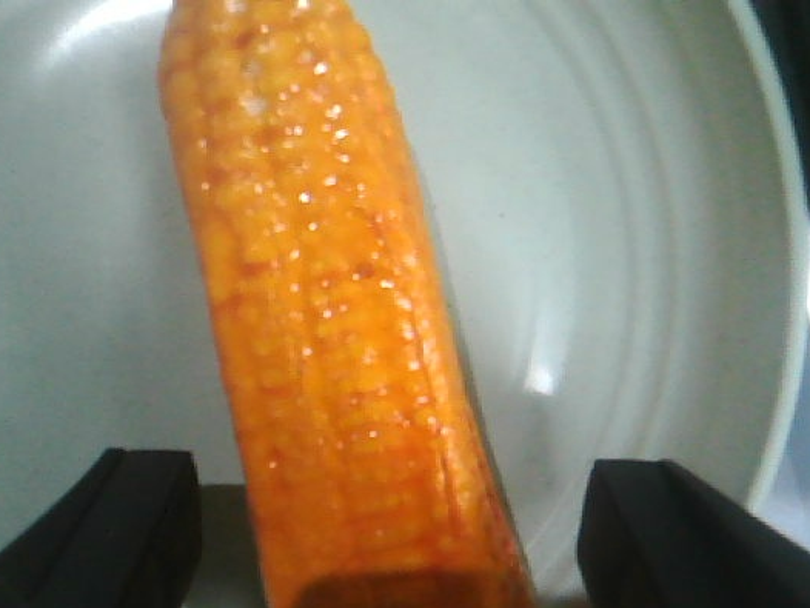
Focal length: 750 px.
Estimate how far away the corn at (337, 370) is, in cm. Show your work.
Actual size ~ 3.2 cm
Opposite edges: (228, 393), (453, 346)
Apparent size = sqrt((453 - 228)**2 + (393 - 346)**2) = 230 px
Distance = focal length * actual size / apparent size = 750 * 3.2 / 230 = 10.4 cm
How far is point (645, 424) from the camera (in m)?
0.138
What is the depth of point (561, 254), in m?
0.141
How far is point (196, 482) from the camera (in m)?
0.109
